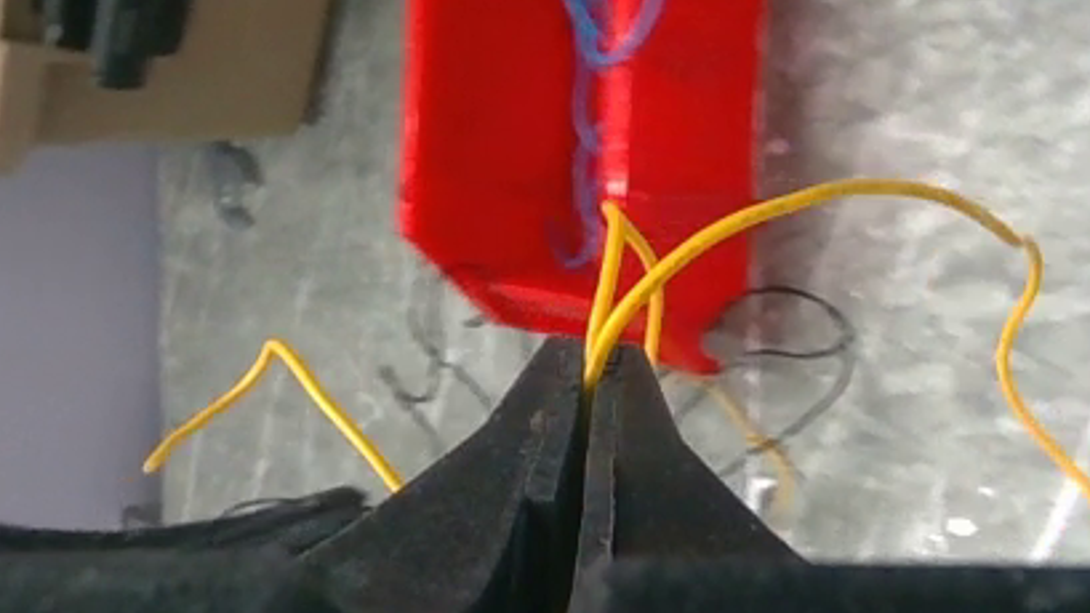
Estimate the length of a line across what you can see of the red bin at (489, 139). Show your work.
True size: about 13.2 cm
Edge pixels: (406, 70), (757, 85)
Apparent size = sqrt((757 - 406)^2 + (85 - 70)^2) = 351 px
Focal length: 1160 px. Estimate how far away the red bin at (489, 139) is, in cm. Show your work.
Distance = focal length * true size / apparent size = 1160 * 13.2 / 351 = 43.6 cm
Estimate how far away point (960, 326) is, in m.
0.368
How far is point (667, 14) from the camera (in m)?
0.371
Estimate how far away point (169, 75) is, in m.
0.552
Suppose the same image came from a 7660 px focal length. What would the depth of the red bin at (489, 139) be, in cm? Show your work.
Distance = focal length * true size / apparent size = 7660 * 13.2 / 351 = 288.1 cm
